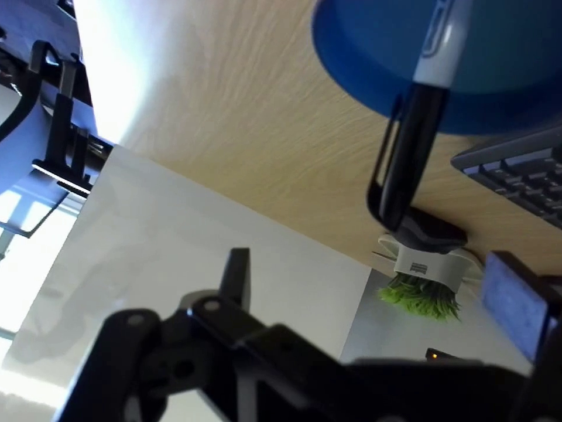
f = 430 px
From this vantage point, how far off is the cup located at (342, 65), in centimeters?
Maybe 14.9 centimeters.
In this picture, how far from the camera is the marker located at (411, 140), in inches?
5.8 inches from the camera.
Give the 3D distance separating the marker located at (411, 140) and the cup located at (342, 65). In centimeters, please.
Roughly 3.6 centimeters in a straight line.
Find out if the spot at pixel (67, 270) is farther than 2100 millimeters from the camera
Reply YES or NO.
NO.
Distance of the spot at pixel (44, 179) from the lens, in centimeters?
Close to 324.7 centimeters.
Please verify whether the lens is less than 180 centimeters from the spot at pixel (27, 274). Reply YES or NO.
NO.
